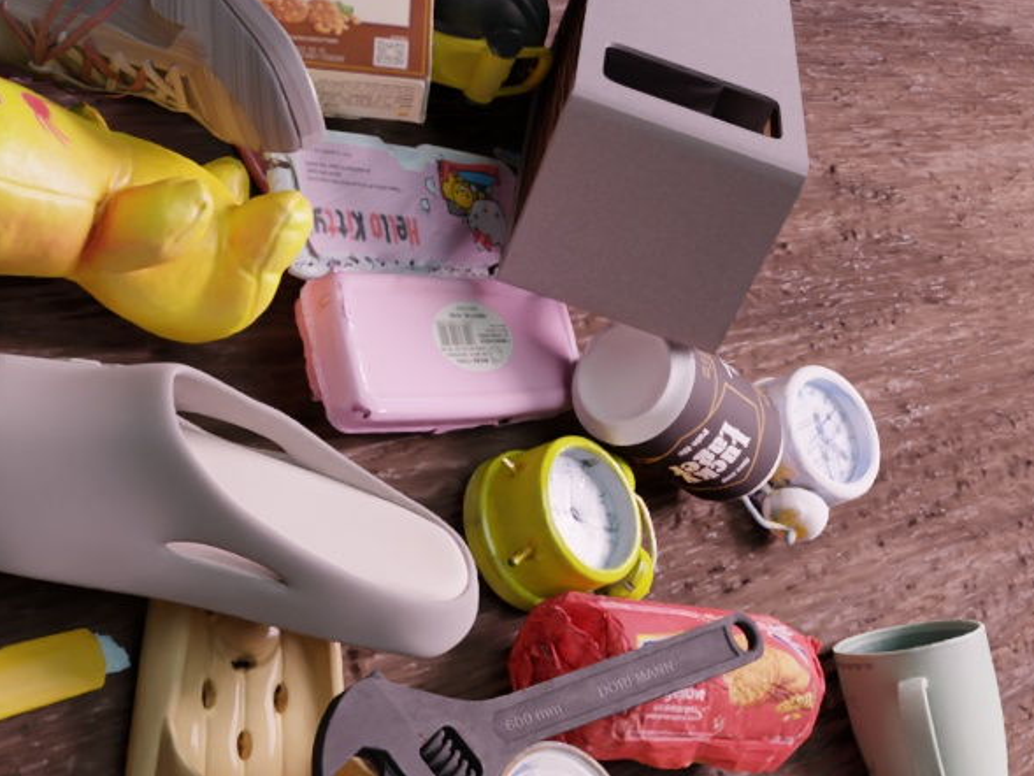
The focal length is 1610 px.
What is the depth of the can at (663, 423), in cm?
86.4
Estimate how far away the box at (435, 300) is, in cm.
80.9
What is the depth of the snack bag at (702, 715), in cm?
79.5
